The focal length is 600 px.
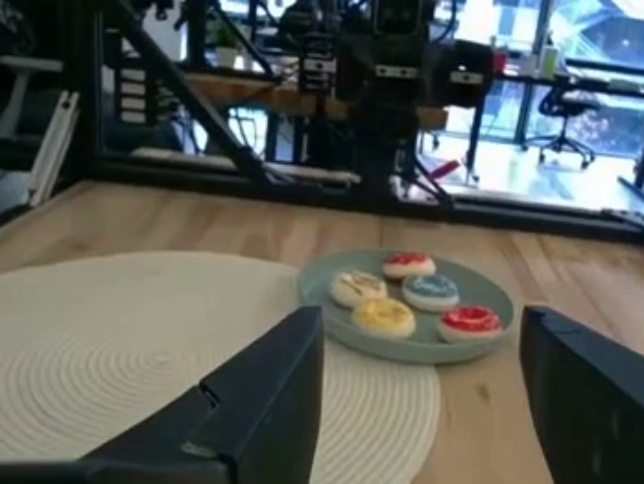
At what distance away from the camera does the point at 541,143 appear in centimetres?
410.5

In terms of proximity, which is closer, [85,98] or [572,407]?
[572,407]

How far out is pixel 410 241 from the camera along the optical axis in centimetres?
67.9

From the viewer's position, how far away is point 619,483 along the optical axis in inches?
2.80

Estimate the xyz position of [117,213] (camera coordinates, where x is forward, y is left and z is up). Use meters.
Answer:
(0.681, 0.223, 0.031)

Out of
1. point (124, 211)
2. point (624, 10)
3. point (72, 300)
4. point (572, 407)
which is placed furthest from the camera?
point (624, 10)

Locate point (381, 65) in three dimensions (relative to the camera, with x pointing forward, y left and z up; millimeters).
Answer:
(567, -57, 168)

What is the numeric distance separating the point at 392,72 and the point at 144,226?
11.94 inches

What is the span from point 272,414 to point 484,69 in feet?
1.82

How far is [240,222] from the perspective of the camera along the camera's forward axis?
68.5 cm

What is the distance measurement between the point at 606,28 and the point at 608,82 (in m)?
0.39

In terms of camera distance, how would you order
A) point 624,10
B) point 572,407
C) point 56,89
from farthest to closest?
point 624,10
point 56,89
point 572,407

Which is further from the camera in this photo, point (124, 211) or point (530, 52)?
point (530, 52)

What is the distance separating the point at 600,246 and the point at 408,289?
33.9 centimetres

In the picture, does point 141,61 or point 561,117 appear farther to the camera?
point 561,117

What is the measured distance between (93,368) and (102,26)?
464 millimetres

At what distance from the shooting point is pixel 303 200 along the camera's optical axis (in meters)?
0.76

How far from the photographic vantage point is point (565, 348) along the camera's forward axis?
0.278 ft

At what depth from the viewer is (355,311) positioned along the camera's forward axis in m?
0.46

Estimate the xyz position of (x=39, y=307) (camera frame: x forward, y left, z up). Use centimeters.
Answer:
(47.4, 21.2, -5.0)

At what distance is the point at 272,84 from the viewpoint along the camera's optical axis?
1.77m

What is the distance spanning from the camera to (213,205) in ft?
2.39

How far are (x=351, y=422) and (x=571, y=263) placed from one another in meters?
0.40
